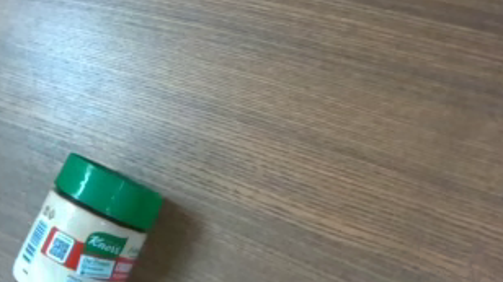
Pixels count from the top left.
Prompt: Give me a length estimate for the green lid at (89, 183). In cm, please. Digits only.
Response: 6

Prompt: the depth at the barcode at (38, 235)? In cm, please. Digits only.
Response: 31

Prompt: How far away does the green lid at (89, 183) sit from the point where this was shot? In cm, please. Digits only.
Response: 30

